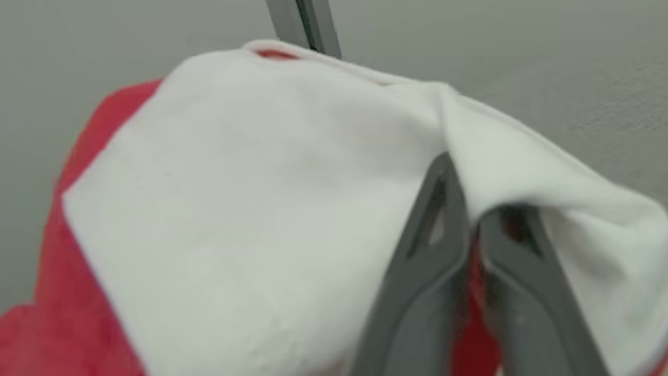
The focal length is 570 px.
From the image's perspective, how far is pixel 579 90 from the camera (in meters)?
0.42

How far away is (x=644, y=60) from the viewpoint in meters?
0.44

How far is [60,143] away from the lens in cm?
58.3

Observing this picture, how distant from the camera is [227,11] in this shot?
586 millimetres

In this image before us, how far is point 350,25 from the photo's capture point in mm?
656

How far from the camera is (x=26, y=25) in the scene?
52.5 centimetres

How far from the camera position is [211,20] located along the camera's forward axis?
0.58 meters

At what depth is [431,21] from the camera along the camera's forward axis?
2.278ft

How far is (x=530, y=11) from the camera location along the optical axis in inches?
29.42

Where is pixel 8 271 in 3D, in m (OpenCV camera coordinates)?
(-0.292, 0.074, 0.620)
